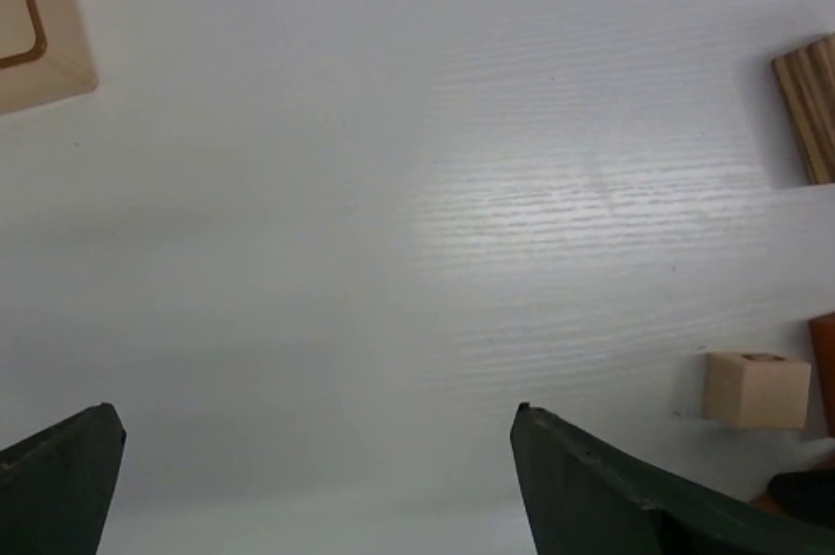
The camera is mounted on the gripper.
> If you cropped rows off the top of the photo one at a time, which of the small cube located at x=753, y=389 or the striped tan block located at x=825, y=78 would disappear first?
The striped tan block.
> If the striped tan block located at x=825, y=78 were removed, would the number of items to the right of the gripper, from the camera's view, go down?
Yes.
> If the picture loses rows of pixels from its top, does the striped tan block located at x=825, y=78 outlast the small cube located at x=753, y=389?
No.
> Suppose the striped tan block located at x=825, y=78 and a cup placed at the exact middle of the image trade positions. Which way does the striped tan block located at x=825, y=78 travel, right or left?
Left.
